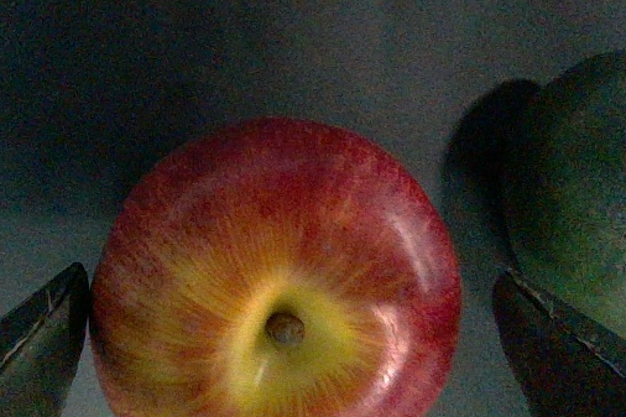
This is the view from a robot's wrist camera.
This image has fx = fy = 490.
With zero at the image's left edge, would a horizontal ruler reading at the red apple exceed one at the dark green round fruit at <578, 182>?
no
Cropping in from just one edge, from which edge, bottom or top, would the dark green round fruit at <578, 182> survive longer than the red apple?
bottom
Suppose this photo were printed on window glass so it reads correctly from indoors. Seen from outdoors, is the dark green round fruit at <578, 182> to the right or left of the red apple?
left
